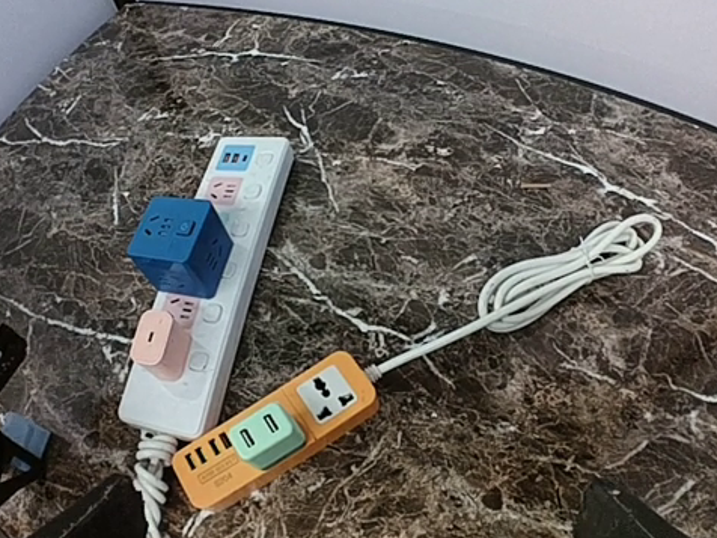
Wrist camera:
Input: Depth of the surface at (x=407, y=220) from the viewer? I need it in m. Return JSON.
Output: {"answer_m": 0.471}
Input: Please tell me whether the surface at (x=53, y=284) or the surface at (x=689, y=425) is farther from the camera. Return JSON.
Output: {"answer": "surface at (x=53, y=284)"}
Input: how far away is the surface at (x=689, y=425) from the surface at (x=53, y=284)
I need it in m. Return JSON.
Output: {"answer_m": 0.612}
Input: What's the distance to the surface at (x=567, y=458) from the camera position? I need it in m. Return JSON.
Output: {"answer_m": 0.348}
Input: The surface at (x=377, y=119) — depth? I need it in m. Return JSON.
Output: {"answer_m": 0.543}
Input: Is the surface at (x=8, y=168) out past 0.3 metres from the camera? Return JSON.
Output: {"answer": true}
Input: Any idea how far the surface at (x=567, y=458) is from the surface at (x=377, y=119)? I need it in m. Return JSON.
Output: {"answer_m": 0.386}
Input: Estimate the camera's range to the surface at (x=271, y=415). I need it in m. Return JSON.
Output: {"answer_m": 0.315}
